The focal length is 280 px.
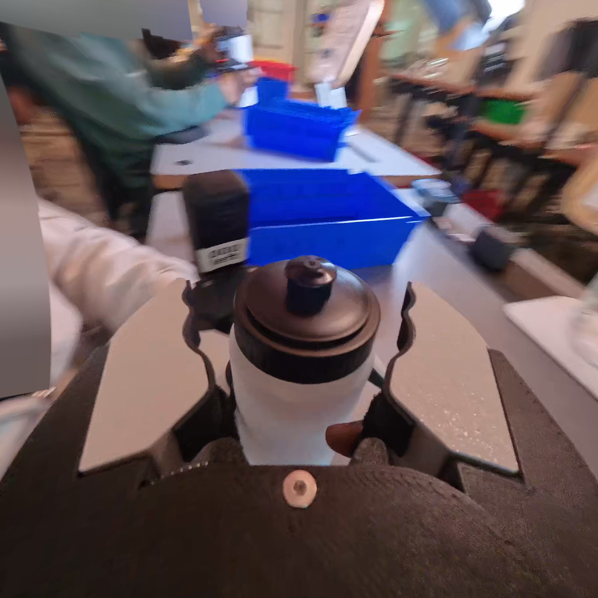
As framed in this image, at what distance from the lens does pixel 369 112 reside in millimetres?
4685

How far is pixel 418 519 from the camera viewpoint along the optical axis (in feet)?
0.15

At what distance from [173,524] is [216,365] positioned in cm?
13.0

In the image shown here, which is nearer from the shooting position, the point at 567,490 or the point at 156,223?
the point at 567,490

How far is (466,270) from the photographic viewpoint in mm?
528

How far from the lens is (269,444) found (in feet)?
0.48

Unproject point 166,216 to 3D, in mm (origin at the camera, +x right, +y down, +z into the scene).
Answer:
(-263, -166, 561)

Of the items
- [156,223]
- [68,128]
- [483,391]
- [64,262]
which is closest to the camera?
[483,391]

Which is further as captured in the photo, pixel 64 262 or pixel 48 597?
pixel 64 262

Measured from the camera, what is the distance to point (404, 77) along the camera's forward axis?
2.34 meters

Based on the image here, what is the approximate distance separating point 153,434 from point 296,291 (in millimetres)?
67

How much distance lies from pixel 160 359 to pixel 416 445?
69mm

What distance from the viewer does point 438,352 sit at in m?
0.09

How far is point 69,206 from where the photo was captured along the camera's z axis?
1.92 meters

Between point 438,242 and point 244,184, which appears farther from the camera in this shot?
point 438,242

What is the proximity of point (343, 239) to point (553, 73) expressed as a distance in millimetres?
3030

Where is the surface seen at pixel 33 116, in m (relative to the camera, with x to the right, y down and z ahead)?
(-2.796, -1.926, 2.944)

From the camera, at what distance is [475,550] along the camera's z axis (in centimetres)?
4.4

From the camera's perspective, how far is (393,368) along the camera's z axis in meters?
0.08

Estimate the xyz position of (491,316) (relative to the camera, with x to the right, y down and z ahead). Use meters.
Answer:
(0.300, 0.026, 0.441)

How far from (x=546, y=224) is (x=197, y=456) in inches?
117.59

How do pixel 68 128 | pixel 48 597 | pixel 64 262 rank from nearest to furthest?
pixel 48 597 < pixel 64 262 < pixel 68 128

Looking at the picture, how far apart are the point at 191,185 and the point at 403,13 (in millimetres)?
6848
